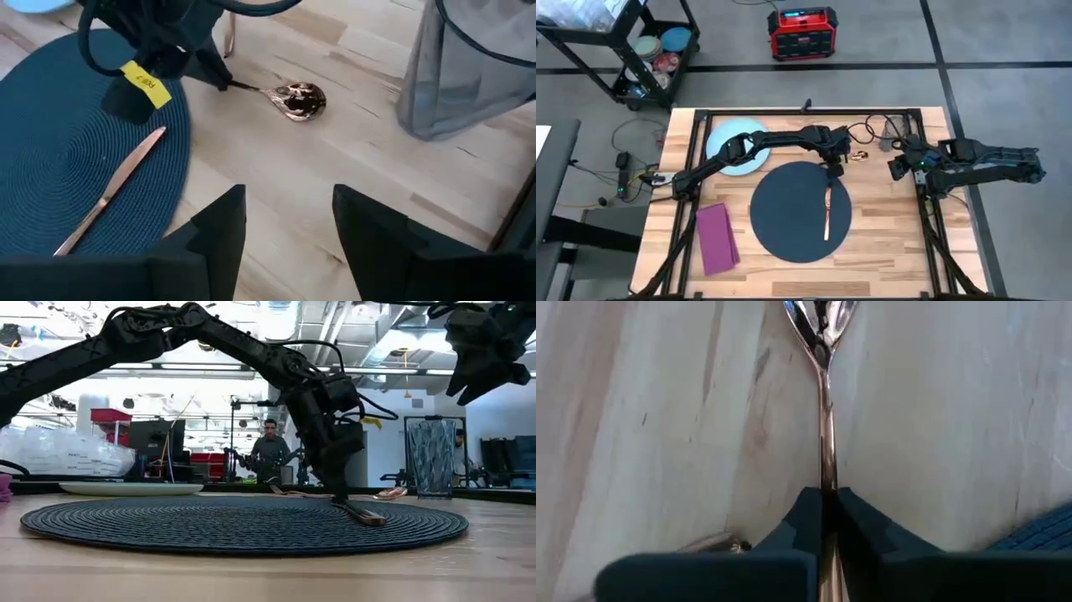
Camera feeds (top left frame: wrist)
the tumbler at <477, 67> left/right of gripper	Right
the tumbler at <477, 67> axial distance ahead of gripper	40 mm
